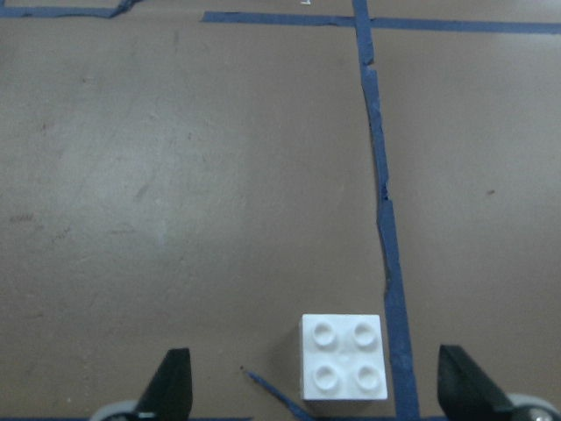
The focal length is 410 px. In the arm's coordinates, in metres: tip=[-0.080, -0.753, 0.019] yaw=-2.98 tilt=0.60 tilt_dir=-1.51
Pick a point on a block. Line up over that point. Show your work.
Block: pixel (344, 368)
Spot straight below the gripper: (312, 357)
Gap right in the picture ~ 0.013 m
Gap up in the picture ~ -0.004 m
Picture right, in the arm's axes = (cos(yaw), sin(yaw)) = (cos(-2.98), sin(-2.98)) = (-0.987, -0.161)
Picture up, in the arm's axes = (-sin(yaw), cos(yaw)) = (0.161, -0.987)
Move = gap right * picture right + gap up * picture up = 0.013 * (-0.987, -0.161) + (-0.004) * (0.161, -0.987) = (-0.013, 0.002) m
Goal = tip + move = (-0.080, -0.753) + (-0.013, 0.002) = (-0.093, -0.751) m
Distance to move = sqrt((-0.013)**2 + 0.002**2) = 0.013 m
Lined up before moving (within 0.02 m)? 0.013 < 0.02, so yes
